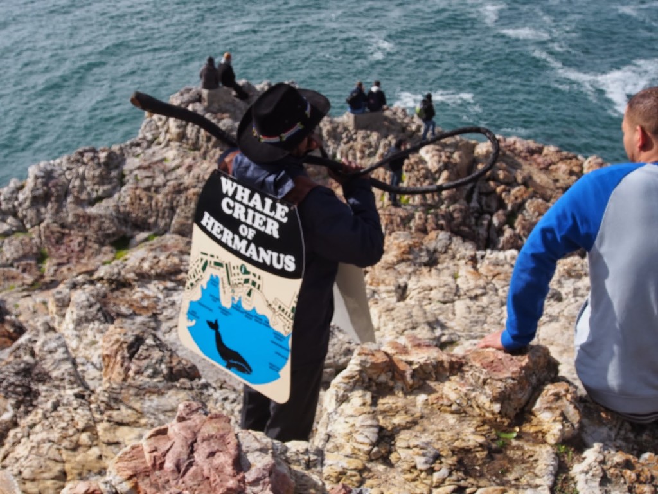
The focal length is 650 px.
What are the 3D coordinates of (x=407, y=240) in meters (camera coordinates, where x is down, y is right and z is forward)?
(-0.12, 1.55, 12.78)

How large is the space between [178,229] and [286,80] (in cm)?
2402

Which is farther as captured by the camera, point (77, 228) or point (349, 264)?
point (77, 228)

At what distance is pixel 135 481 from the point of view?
3490mm

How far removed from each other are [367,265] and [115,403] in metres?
2.31

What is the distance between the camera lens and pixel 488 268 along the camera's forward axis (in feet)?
35.5

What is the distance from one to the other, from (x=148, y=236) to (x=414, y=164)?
7682 millimetres

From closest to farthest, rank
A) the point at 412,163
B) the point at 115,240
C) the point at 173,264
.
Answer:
the point at 173,264 → the point at 115,240 → the point at 412,163

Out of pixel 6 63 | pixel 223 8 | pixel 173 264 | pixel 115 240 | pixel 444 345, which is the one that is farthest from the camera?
pixel 223 8

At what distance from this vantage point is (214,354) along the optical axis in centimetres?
498

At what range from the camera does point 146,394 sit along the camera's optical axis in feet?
17.6

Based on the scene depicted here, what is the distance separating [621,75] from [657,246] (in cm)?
4059

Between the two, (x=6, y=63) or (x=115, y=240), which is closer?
(x=115, y=240)

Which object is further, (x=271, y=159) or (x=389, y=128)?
(x=389, y=128)

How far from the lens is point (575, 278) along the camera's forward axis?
951 cm

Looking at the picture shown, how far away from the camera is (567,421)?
4.43 metres

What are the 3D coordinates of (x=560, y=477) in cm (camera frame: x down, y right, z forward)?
(146, 147, 412)

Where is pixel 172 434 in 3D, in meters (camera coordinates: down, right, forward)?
(1.08, -0.90, 3.75)

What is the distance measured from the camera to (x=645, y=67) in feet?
131

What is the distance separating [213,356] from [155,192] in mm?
11361

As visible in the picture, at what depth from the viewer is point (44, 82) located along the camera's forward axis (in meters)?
41.2

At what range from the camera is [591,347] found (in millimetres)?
4207

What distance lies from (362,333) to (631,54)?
42.8 m
